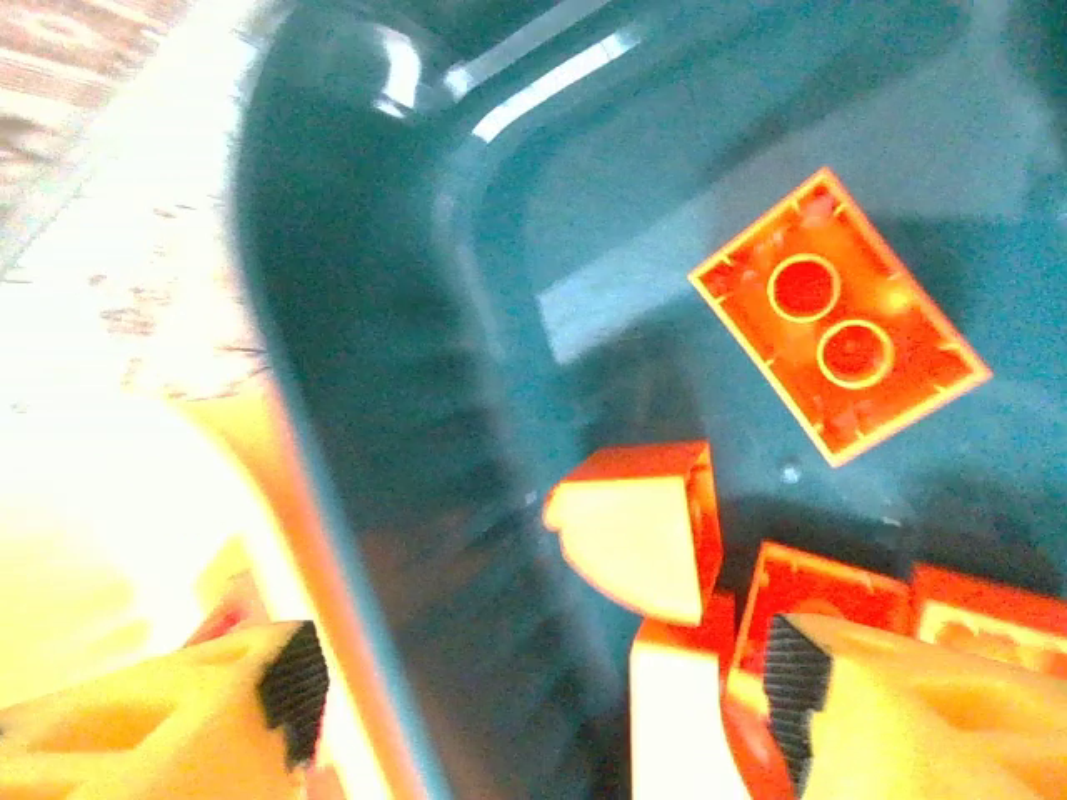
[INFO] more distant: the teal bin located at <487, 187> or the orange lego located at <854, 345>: the teal bin
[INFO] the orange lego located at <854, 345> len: 46 mm
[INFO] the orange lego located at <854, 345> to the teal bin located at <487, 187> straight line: 92 mm
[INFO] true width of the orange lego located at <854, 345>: 31 mm
